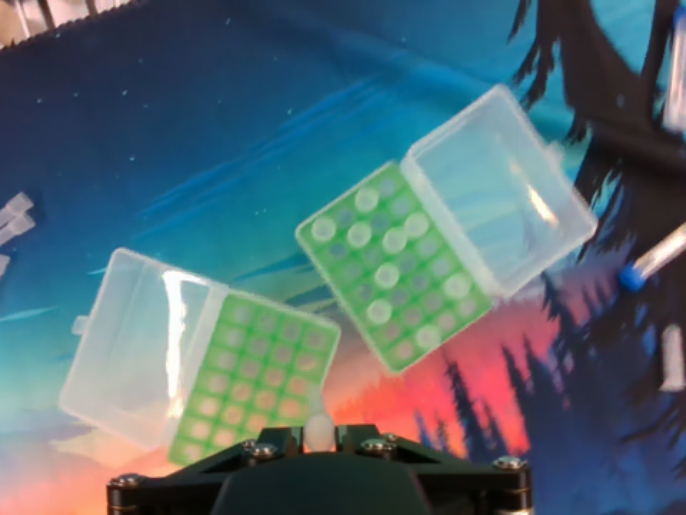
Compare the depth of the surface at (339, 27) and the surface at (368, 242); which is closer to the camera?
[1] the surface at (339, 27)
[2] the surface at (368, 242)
2

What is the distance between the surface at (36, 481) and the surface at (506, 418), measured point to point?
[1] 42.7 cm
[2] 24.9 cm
1

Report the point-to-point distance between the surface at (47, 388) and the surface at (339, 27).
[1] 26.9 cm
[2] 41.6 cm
2

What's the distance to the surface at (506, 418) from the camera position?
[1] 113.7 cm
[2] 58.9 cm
2

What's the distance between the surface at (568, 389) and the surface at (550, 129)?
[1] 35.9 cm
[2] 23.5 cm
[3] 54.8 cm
2

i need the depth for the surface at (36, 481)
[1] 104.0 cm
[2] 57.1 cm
2

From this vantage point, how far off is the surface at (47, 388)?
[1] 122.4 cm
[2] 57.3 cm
2

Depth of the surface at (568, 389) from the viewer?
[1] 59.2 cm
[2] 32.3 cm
1

